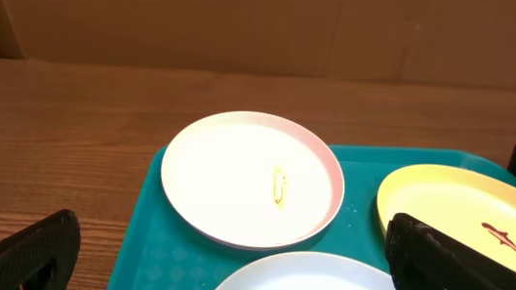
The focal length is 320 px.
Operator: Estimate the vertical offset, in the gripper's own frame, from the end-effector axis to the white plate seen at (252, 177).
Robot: down by 14.0 cm
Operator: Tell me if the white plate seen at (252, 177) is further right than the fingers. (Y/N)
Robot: Y
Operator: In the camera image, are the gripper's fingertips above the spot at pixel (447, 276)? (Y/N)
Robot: Y
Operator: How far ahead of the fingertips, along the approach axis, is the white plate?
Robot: about 21.0 cm
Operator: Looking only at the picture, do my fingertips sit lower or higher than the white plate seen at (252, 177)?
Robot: lower
